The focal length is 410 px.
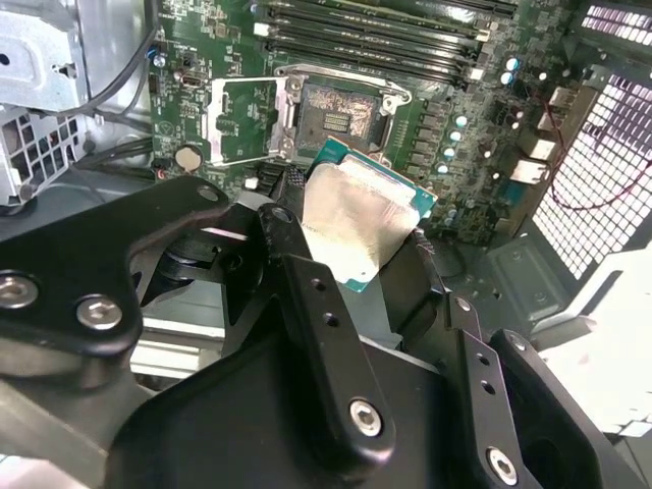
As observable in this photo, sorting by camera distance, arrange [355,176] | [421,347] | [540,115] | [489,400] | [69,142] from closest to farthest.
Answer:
[489,400]
[421,347]
[355,176]
[540,115]
[69,142]

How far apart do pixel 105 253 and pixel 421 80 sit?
27.5cm

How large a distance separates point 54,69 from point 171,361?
0.18 metres

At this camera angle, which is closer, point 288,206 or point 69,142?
point 288,206

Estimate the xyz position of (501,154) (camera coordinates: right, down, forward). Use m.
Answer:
(0.143, -0.071, 0.324)

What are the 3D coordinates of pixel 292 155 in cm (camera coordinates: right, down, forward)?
(-2.5, -7.0, 32.6)

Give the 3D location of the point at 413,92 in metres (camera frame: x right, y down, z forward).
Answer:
(0.066, -0.111, 0.298)

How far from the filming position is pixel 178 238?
100mm

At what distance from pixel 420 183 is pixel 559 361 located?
16.8 cm

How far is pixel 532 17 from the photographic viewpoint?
268 mm

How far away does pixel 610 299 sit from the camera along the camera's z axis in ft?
0.77

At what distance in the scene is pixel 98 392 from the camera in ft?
0.20

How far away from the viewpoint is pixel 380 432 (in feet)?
0.20

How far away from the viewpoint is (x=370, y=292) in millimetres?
305

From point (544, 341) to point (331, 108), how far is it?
21.6cm

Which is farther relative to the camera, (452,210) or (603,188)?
(452,210)

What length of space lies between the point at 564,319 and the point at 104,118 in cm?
37.1

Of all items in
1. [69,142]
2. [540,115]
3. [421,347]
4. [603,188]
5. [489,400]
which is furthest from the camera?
[69,142]

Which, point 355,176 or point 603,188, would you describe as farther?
point 603,188

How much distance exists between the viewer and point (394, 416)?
0.07m

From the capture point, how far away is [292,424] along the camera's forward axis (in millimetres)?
64

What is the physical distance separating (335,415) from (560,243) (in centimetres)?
27.5

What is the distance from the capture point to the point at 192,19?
0.898 ft
